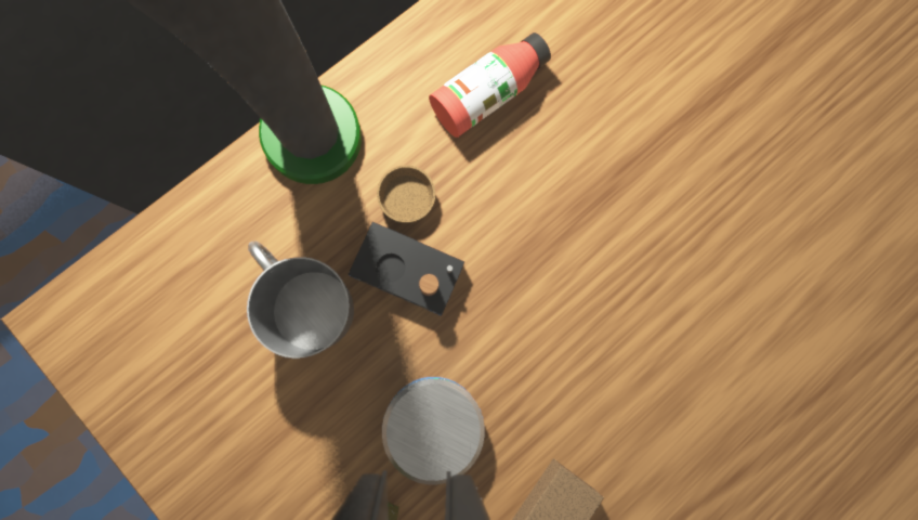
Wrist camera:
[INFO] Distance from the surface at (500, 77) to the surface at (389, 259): 19 cm
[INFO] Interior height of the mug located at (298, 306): 6 cm
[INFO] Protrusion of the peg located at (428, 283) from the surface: 3 cm
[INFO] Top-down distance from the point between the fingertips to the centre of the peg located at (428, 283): 9 cm
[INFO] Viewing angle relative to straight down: 8°
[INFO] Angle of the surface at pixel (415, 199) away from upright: 90°
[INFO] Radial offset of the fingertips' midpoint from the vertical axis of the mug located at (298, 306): 12 cm
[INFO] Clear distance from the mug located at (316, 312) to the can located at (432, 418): 7 cm
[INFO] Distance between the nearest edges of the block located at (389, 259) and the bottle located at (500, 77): 10 cm
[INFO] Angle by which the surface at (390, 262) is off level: 0°
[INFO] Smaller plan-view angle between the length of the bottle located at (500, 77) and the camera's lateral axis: 38°
